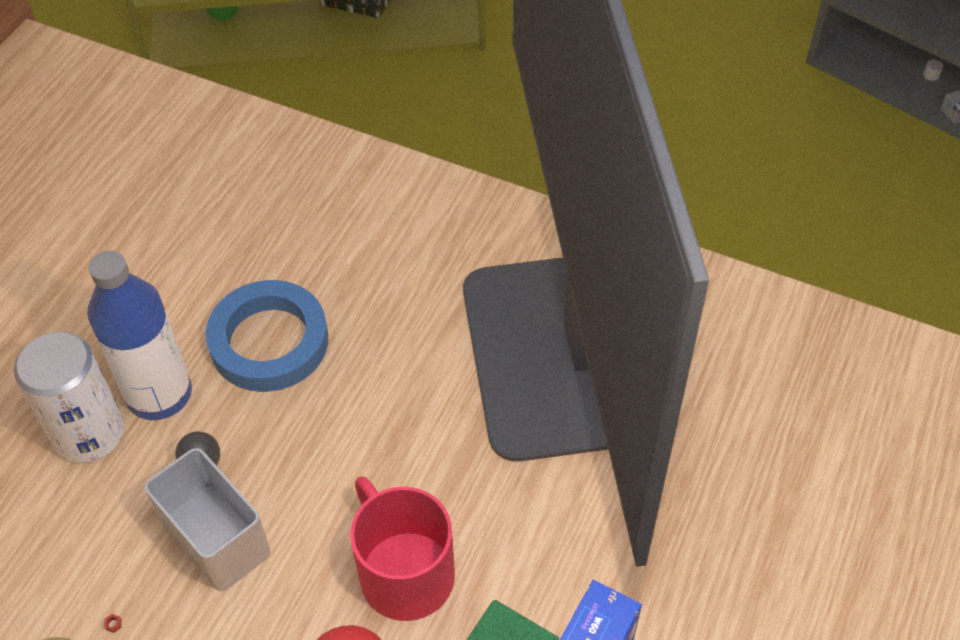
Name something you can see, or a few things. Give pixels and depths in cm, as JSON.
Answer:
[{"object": "bottle", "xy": [137, 339], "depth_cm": 108.8}]

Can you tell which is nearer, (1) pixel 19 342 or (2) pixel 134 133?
(1) pixel 19 342

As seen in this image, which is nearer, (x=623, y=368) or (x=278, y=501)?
(x=623, y=368)

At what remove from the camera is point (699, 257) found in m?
0.674

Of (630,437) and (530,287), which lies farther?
(530,287)

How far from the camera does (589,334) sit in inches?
40.44

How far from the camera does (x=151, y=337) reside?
3.603ft

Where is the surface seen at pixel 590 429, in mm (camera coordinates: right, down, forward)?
(101, 100, 1168)

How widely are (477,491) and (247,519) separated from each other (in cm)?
20.3

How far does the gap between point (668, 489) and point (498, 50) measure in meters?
1.584

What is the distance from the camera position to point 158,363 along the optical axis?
1.128 meters

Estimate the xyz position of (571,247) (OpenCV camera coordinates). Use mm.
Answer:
(76, -60, 1063)

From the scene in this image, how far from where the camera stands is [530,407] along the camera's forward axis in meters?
1.182

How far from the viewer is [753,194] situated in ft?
7.663

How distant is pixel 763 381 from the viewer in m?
1.207

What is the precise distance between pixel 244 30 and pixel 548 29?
166.7 cm

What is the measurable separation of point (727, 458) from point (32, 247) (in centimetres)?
72.6

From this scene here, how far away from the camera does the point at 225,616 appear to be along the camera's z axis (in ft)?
3.539
